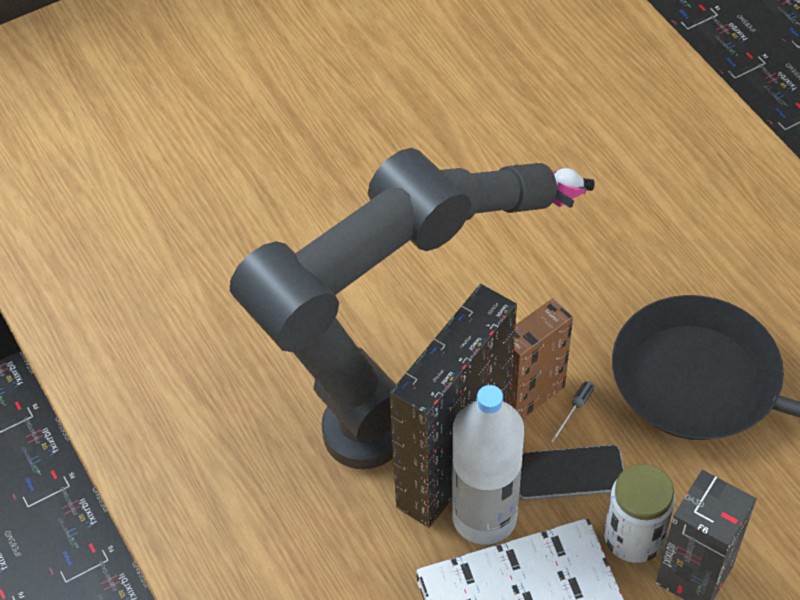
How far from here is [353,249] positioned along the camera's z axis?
1.859 meters

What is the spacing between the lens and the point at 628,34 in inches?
104.27

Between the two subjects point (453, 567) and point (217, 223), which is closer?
point (453, 567)

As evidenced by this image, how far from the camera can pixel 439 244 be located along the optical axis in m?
1.967

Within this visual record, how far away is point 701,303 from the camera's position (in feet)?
7.513

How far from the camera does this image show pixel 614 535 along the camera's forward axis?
6.775ft

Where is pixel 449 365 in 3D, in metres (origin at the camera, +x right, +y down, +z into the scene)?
(0.060, 0.080, 1.924)

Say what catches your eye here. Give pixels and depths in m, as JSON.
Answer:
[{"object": "jar", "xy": [639, 513], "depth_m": 1.990}, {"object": "phone", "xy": [569, 472], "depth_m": 2.169}]

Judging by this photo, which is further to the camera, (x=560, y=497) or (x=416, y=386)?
(x=560, y=497)

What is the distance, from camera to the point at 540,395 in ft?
7.268

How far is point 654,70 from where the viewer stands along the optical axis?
2601 millimetres

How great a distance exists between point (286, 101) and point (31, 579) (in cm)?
112.9

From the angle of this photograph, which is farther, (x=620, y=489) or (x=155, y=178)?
(x=155, y=178)

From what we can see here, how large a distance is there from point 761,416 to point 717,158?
1.634 feet

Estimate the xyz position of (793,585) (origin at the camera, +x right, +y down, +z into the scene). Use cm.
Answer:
(51.7, 37.5, 207.5)

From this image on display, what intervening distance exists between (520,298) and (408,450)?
1.431ft

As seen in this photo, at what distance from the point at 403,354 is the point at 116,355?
41.9cm

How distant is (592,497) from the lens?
2156mm
